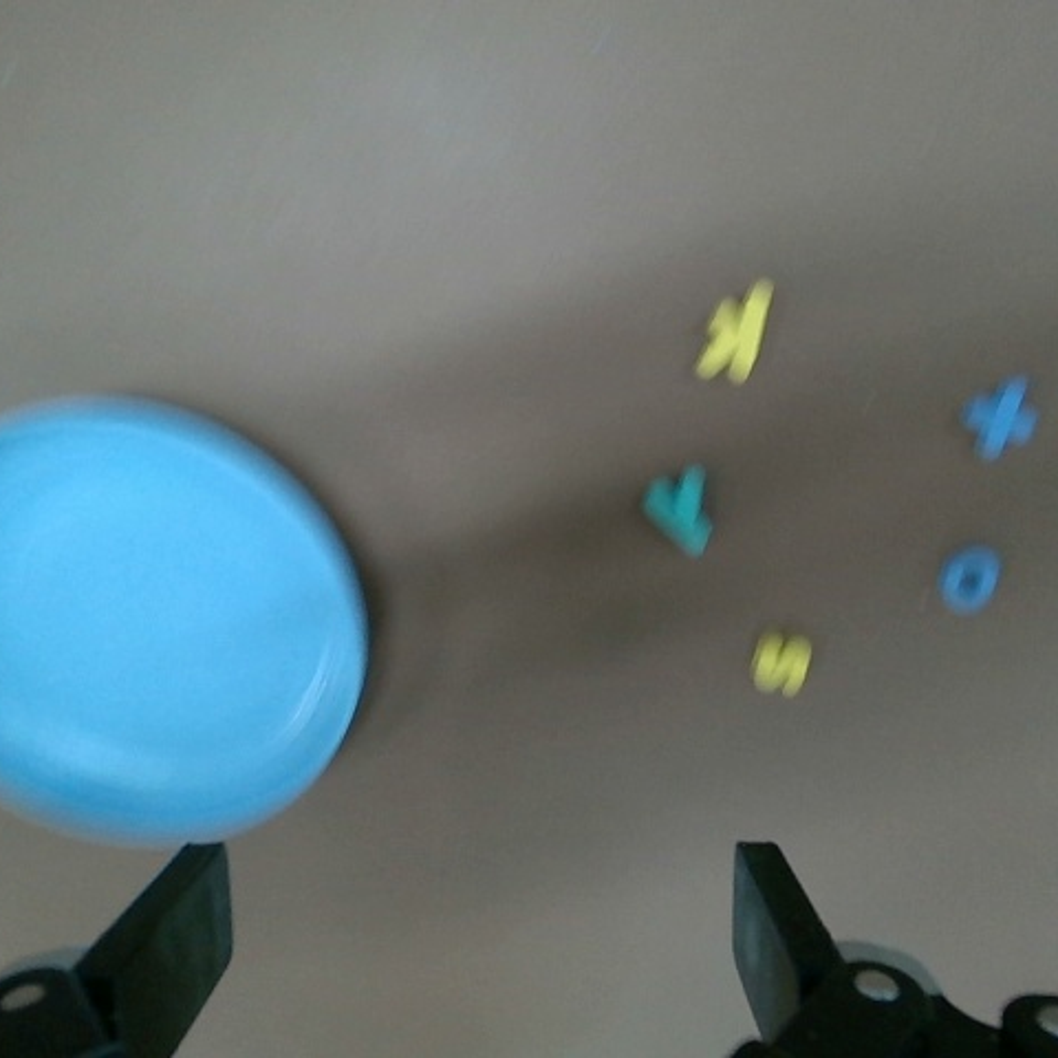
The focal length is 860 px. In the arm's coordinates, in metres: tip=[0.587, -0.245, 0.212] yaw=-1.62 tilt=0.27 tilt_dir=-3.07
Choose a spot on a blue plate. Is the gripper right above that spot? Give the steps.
Blue plate: at (122, 633)
Going straight down, the gripper lands at: (494, 503)
Gap right in the picture ≈ -0.167 m
Gap up in the picture ≈ -0.052 m
Picture right, in the arm's axes = (cos(yaw), sin(yaw)) = (cos(-1.62), sin(-1.62)) = (-0.049, -0.999)
Picture up, in the arm's axes = (-sin(yaw), cos(yaw)) = (0.999, -0.049)
Move = gap right * picture right + gap up * picture up = -0.167 * (-0.049, -0.999) + (-0.052) * (0.999, -0.049) = (-0.044, 0.169) m
New position = tip + move = (0.587, -0.245) + (-0.044, 0.169) = (0.543, -0.076) m
Length of the move = sqrt((-0.044)^2 + 0.169^2) = 0.175 m
Lined up (within 0.02 m)? 0.175 >= 0.02, so no
